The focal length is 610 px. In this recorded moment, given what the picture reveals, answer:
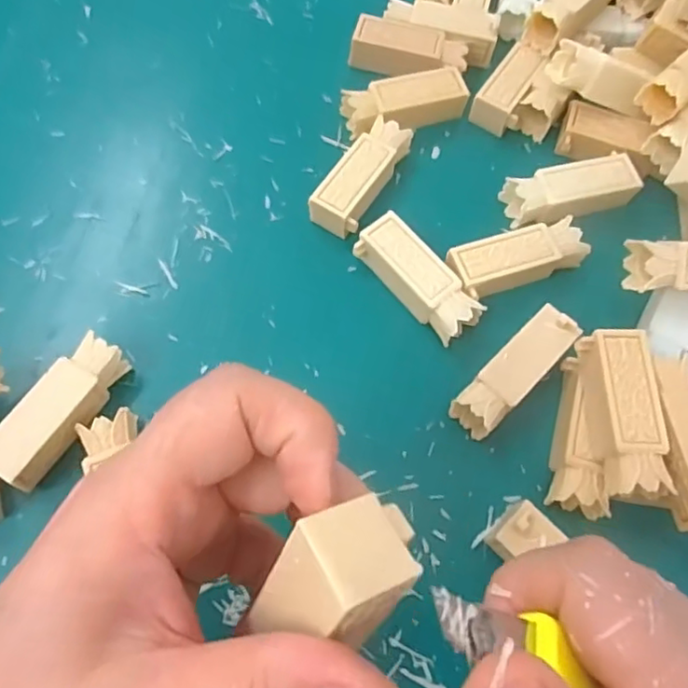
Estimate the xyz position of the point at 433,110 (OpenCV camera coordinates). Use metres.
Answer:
(0.045, -0.117, 0.303)

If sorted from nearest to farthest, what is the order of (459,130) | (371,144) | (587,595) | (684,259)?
(587,595) < (684,259) < (371,144) < (459,130)

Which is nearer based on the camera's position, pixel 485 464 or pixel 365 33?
pixel 485 464

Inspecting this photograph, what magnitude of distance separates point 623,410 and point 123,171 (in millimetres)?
249

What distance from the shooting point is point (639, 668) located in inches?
4.83

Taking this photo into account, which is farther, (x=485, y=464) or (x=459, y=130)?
(x=459, y=130)

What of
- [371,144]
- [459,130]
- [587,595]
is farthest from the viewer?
[459,130]

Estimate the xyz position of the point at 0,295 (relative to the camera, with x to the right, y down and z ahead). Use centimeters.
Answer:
(-15.4, -2.2, 27.4)

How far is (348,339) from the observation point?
0.273 metres

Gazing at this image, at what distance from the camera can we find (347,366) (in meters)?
0.268

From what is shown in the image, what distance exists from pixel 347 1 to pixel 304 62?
0.190 feet

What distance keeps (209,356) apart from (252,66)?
0.542 ft

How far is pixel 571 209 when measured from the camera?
0.934 feet

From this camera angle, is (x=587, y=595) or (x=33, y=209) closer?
(x=587, y=595)

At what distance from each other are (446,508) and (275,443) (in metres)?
0.136

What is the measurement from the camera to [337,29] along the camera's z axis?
341 mm

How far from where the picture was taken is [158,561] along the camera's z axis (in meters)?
0.128

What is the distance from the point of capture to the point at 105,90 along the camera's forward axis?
318mm

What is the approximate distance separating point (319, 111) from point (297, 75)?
0.027m

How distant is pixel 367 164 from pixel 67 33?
18.9 cm

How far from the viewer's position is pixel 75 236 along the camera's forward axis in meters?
0.285

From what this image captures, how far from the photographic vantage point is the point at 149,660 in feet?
0.413

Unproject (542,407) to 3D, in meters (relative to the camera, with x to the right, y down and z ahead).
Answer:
(0.086, 0.027, 0.267)
